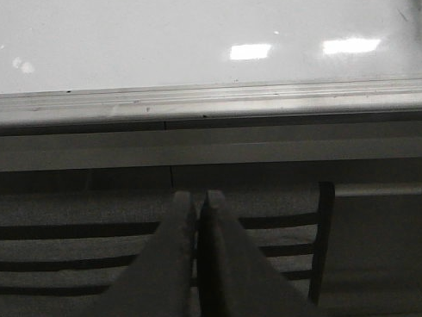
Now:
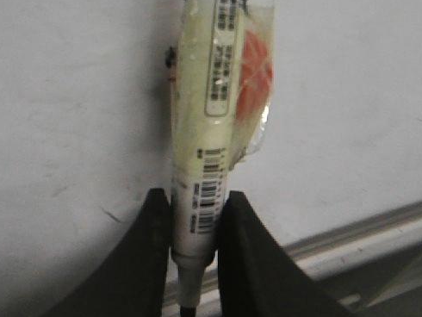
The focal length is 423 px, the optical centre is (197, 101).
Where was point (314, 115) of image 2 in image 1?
out of view
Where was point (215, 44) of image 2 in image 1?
out of view
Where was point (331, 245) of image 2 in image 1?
out of view
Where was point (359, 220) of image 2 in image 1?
out of view
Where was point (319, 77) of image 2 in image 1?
out of view
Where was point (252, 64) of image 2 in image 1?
out of view
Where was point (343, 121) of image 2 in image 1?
out of view
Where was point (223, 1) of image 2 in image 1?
out of view
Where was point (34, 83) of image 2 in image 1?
out of view
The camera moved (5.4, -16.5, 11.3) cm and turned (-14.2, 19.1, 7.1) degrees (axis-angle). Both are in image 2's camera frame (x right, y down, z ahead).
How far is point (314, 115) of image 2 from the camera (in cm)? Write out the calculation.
Same point in image 1: out of view, so can't triangulate
Estimated depth: about 15.9 cm
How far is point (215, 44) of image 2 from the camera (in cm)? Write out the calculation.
Same point in image 1: out of view, so can't triangulate
Estimated depth: about 9.7 cm
